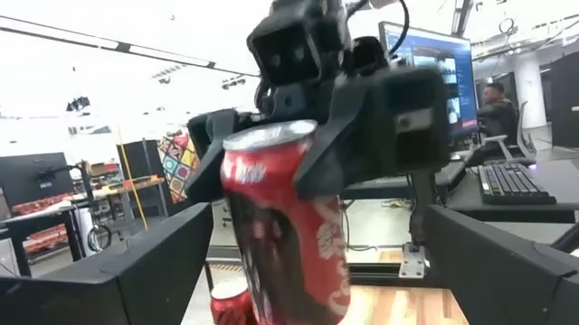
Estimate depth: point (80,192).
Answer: approx. 301.2 centimetres
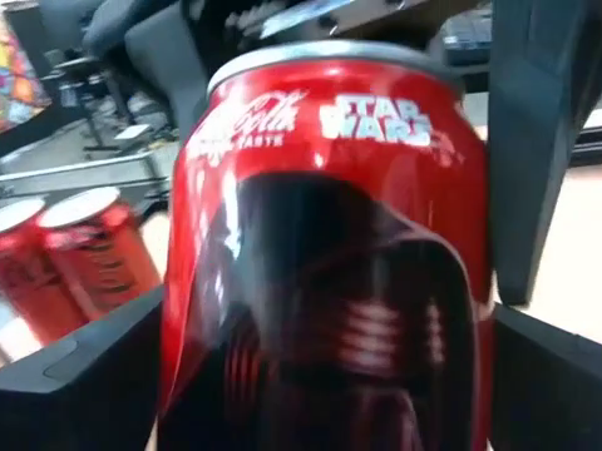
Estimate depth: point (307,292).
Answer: approx. 6.1 centimetres
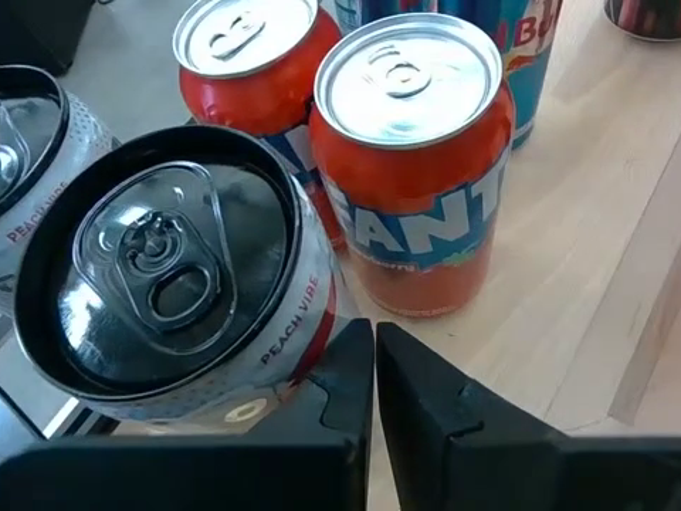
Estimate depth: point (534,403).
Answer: approx. 19.9 centimetres
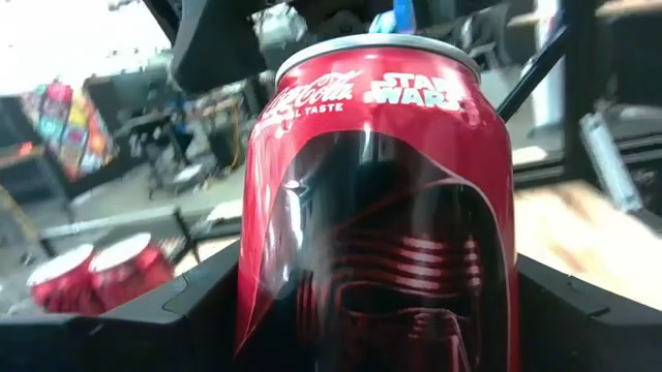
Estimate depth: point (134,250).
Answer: approx. 31.3 centimetres
